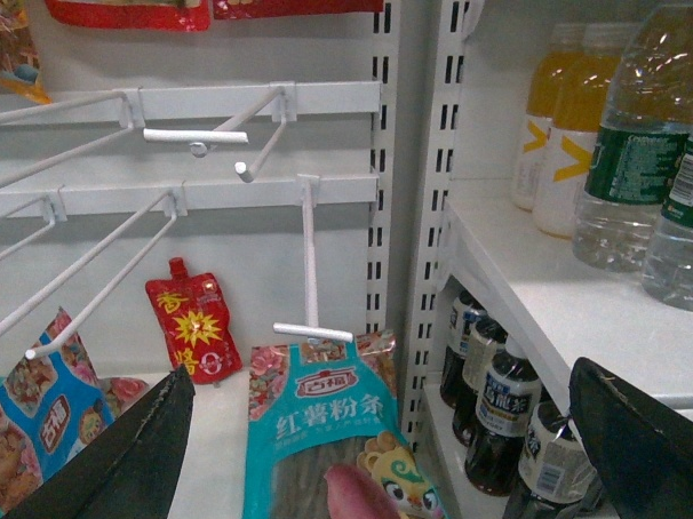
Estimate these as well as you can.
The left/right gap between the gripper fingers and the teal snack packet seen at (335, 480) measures one centimetre left.
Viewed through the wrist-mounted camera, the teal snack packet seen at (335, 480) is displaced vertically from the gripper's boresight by thirty-one centimetres down.
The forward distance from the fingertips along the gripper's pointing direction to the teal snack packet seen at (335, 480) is twenty centimetres.
